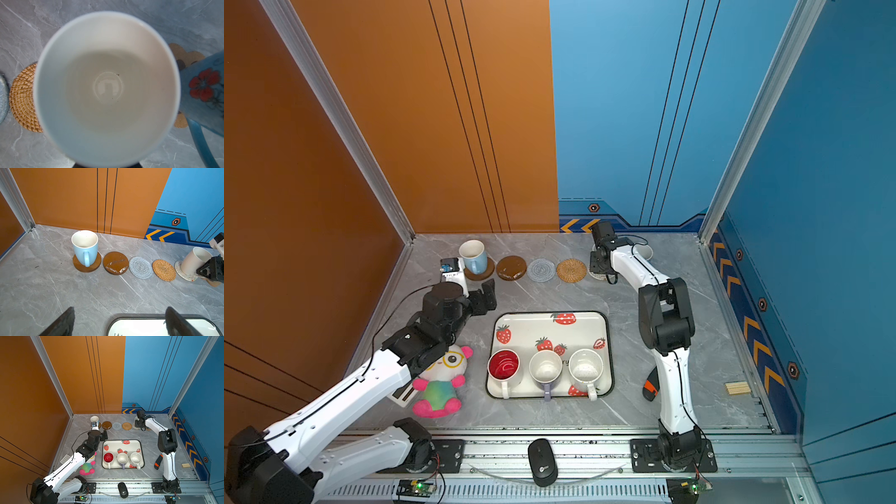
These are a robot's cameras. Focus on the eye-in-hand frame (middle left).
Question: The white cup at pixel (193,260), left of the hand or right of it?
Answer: right

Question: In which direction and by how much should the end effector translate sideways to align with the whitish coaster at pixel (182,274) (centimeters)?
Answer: 28 to the right

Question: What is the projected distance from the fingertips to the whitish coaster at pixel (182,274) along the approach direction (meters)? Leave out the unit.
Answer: 0.30

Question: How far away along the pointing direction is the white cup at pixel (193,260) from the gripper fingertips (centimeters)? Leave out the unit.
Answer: 28

